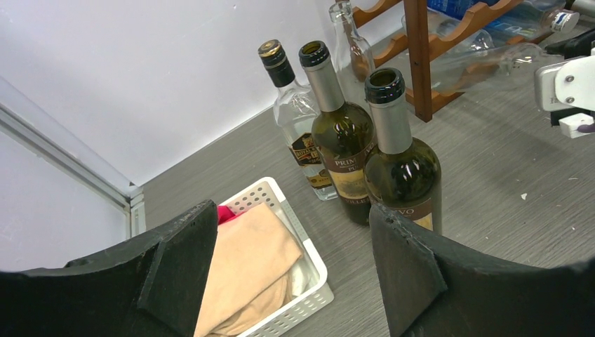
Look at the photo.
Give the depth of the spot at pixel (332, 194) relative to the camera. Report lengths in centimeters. ~51.2cm
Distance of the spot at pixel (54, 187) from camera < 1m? Yes
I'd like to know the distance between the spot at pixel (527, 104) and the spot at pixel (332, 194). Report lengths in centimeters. ~35.6cm
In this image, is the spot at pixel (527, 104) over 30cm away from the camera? Yes
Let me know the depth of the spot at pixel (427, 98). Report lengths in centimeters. ~52.0cm
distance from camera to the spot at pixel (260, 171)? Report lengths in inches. ~25.1in
